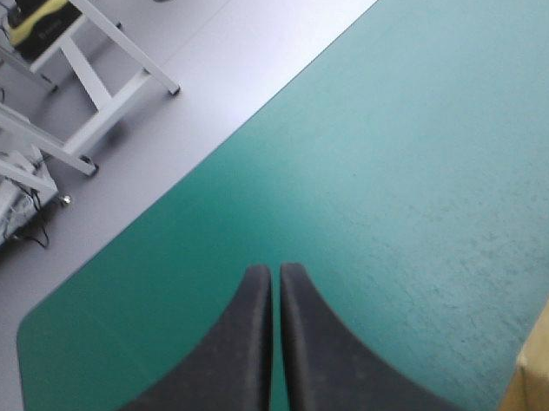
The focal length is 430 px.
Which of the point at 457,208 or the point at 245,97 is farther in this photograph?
the point at 245,97

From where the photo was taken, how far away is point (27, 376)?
0.56m

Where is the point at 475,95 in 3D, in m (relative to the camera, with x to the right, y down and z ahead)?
(0.203, -0.112, 0.435)

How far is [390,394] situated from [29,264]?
2.34m

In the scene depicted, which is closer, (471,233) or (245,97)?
(471,233)

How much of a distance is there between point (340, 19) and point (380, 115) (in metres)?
1.51

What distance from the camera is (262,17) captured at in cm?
208.2

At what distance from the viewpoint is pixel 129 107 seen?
2280mm

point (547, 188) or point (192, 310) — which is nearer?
point (547, 188)

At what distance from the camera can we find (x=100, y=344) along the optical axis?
1.714ft

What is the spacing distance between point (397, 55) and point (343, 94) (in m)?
0.08

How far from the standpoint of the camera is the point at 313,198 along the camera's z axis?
18.57 inches

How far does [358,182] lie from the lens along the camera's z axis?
45.5cm

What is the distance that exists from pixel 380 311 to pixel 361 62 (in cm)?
30.3

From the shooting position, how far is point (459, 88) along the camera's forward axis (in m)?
0.45

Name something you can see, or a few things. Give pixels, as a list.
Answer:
- box [534,378]

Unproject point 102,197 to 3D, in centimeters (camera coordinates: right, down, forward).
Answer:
(-81.1, -4.0, 203.4)

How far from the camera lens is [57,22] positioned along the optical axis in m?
3.03
